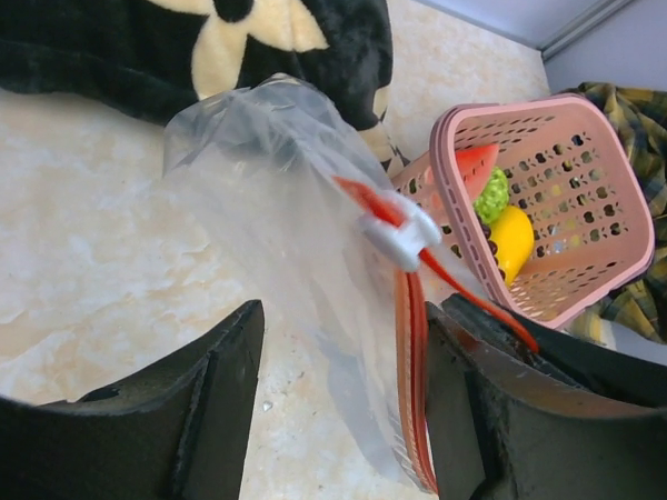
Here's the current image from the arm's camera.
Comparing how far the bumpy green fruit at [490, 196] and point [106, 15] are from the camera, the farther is the bumpy green fruit at [490, 196].
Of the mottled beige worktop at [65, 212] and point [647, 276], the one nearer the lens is the mottled beige worktop at [65, 212].
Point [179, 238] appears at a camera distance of 39 cm.
